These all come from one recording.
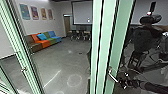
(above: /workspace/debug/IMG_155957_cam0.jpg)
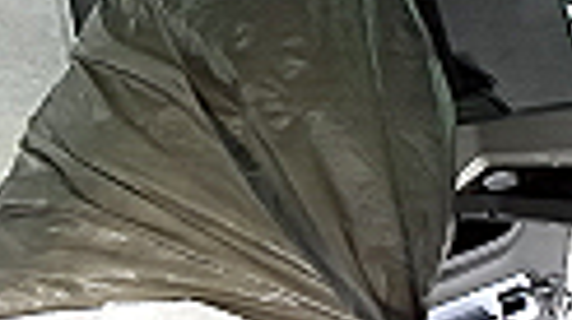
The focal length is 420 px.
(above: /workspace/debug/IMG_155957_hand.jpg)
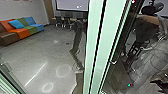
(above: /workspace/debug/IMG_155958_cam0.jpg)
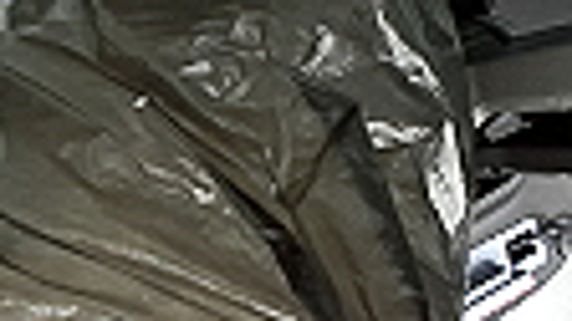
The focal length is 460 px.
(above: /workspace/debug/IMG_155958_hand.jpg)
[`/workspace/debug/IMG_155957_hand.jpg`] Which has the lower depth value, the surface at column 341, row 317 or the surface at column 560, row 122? It looks like the surface at column 341, row 317 is nearer.
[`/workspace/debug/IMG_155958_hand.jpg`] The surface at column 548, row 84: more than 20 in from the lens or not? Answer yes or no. no
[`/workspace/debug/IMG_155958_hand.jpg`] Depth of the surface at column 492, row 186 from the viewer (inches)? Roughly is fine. Depth: 19 in.
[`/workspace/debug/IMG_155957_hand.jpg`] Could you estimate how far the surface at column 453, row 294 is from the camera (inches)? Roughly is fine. The camera is 19 in from the surface at column 453, row 294.
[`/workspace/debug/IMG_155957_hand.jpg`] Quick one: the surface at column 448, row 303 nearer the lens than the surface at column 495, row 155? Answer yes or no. no
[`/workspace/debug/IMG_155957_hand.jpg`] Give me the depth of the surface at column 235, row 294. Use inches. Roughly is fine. The depth is 6 in.
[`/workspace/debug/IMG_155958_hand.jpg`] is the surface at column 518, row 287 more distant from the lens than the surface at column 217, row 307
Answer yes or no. yes
